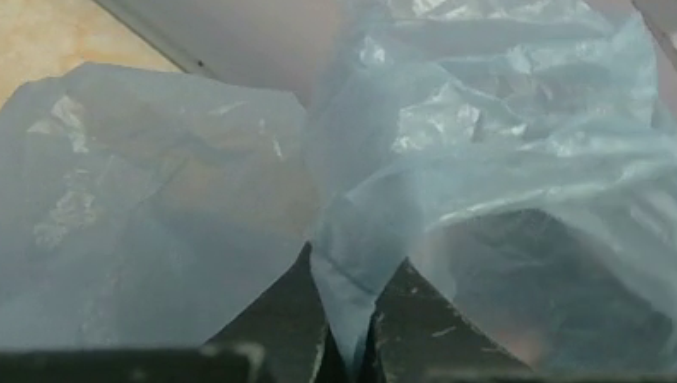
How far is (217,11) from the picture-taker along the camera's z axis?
0.759 meters

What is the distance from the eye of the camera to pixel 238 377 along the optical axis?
35 millimetres

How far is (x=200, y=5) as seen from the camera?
76.4cm

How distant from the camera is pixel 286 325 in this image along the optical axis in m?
0.088

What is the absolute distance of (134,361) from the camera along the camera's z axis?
1.39 inches
